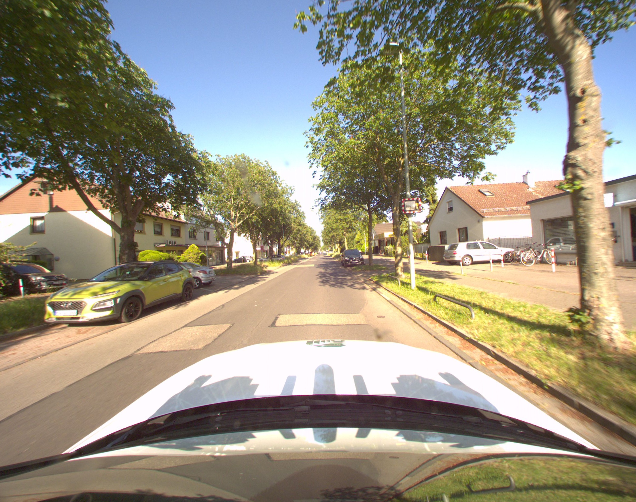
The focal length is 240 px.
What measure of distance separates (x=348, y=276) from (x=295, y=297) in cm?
647

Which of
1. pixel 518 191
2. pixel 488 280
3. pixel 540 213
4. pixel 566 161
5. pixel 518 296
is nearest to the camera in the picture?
pixel 566 161

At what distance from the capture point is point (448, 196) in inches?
860

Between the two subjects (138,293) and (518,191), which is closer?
(138,293)

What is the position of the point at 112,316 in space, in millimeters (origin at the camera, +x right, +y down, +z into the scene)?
(-5285, 1668, 5983)

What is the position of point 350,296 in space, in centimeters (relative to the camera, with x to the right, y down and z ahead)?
(93, 153, 786)

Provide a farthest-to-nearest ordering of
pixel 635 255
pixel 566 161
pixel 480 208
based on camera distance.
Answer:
pixel 480 208 → pixel 635 255 → pixel 566 161

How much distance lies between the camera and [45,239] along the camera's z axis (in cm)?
1917

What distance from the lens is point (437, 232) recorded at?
24.5m

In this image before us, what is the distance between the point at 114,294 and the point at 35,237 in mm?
22292

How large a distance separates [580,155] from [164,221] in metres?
31.8

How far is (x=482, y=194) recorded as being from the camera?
64.9 ft

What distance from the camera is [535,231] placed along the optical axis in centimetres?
1328

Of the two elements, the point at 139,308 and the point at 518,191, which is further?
the point at 518,191

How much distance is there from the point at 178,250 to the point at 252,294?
982 inches

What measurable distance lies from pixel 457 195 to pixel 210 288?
2027cm

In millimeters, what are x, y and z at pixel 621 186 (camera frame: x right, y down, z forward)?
(11719, -2451, 9311)

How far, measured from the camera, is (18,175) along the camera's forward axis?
25.5ft

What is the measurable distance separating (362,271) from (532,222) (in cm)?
992

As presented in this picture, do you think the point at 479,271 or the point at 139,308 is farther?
the point at 479,271

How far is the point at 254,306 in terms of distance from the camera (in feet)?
23.0

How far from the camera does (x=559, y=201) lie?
11.9m

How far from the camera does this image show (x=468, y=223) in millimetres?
19080
